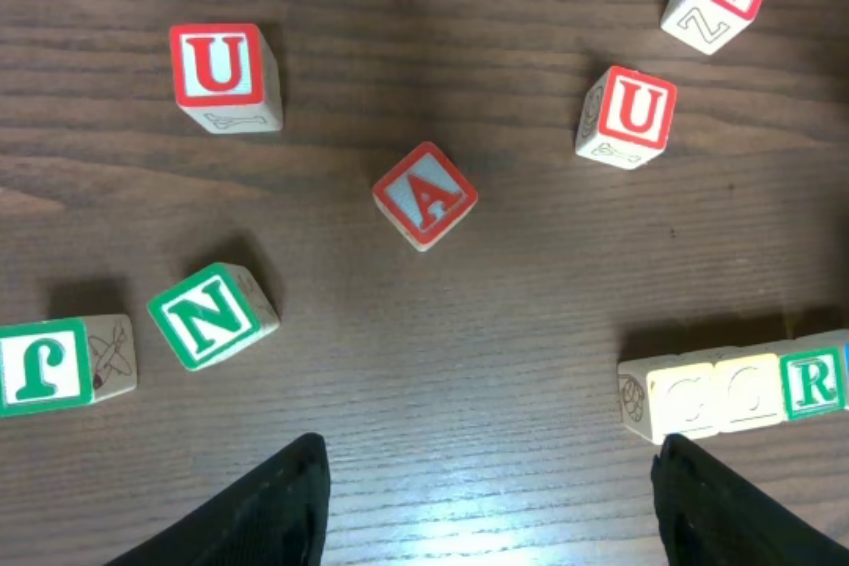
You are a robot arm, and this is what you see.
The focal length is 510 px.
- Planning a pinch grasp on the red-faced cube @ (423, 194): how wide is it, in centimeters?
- It's about 3.1 centimeters across.
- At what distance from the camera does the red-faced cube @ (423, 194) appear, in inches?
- 7.6 inches.
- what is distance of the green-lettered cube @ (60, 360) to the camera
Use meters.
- Looks like 0.171 meters.
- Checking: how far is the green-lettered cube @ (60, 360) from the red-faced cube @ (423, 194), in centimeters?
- Around 13.6 centimeters, point to point.
